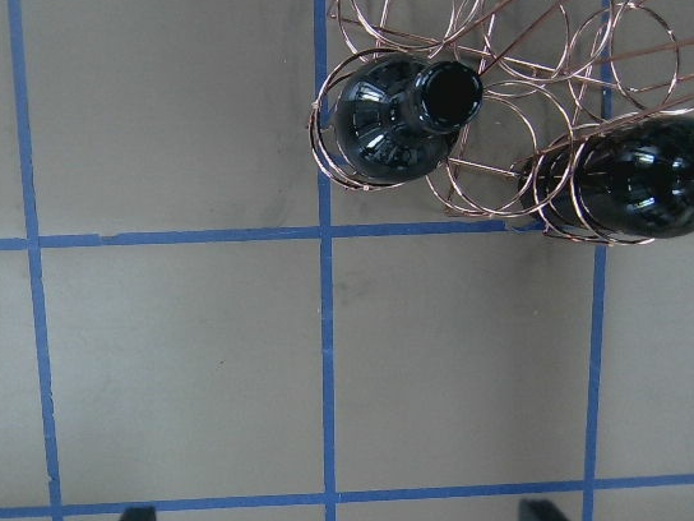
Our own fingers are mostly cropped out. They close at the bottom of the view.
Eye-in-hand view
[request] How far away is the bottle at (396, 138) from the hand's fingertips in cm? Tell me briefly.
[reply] 21.7 centimeters.
